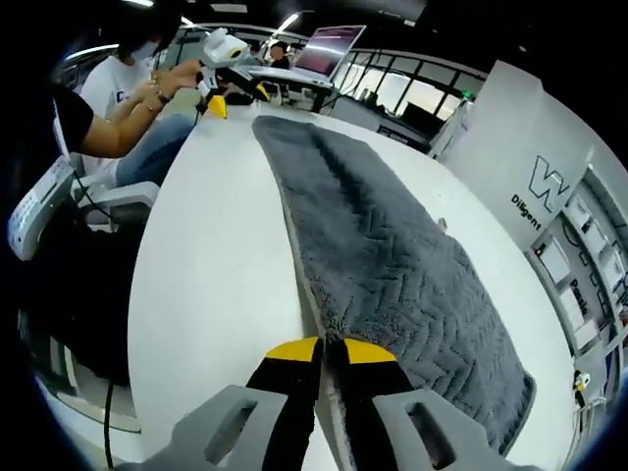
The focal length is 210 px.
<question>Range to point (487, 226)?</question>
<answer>Roughly 550 millimetres.</answer>
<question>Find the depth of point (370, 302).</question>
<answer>165 millimetres from the camera.</answer>
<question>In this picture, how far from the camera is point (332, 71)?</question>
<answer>Point (332, 71) sits about 457 millimetres away.</answer>
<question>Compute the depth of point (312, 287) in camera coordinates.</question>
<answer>Maybe 156 millimetres.</answer>
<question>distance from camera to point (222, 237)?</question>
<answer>It's 163 millimetres away.</answer>
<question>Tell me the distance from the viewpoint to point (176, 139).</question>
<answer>397 millimetres from the camera.</answer>
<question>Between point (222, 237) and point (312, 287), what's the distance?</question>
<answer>Around 88 millimetres, point to point.</answer>
